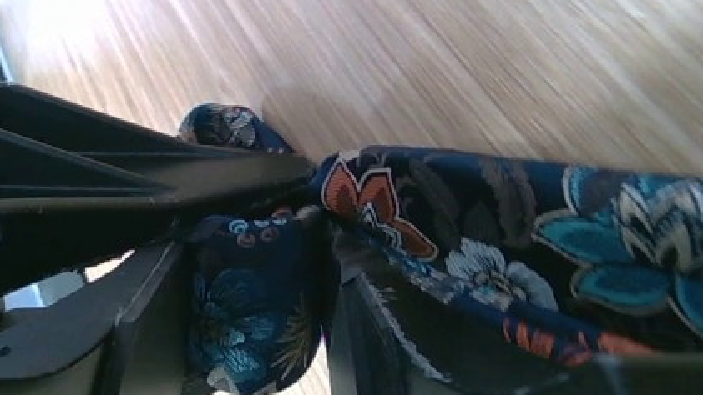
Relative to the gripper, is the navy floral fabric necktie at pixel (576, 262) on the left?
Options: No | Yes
No
